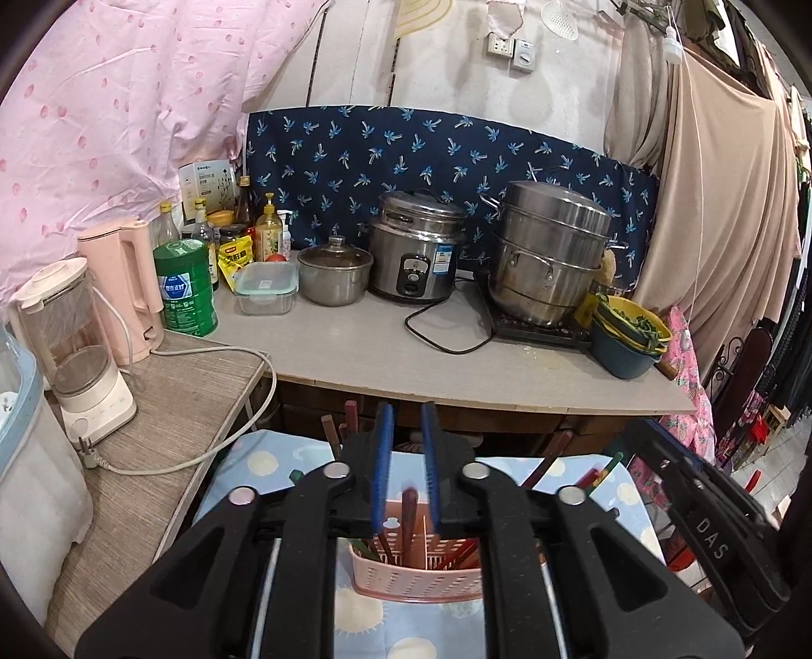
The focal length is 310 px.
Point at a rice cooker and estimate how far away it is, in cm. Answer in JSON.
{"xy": [415, 239], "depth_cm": 70.0}
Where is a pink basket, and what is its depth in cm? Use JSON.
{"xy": [381, 580], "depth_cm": 21.4}
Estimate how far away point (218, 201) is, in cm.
78.0
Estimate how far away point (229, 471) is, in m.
0.357
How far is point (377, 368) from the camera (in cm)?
56.3
